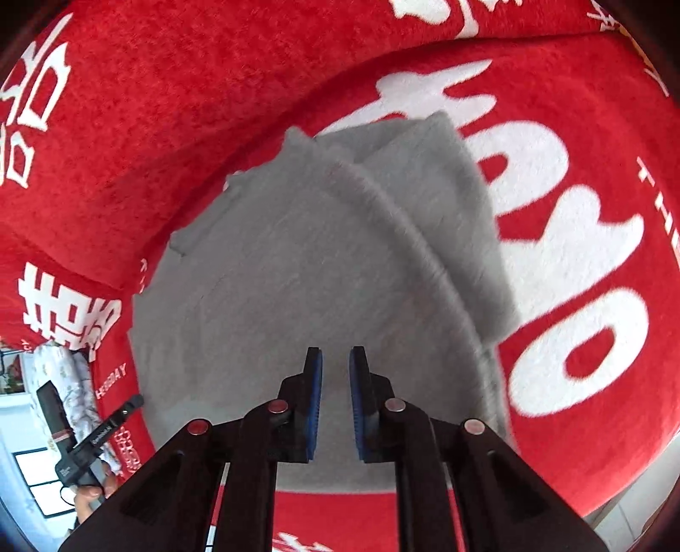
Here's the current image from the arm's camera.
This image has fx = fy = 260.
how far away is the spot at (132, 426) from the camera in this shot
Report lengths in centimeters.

42.1

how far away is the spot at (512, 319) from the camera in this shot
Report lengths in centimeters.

13.2

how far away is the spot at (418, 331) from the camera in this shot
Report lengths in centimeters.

14.8

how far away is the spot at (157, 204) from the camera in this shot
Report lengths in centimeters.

25.9

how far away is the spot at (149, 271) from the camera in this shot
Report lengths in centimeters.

36.2

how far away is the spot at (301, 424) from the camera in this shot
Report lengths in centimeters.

7.9

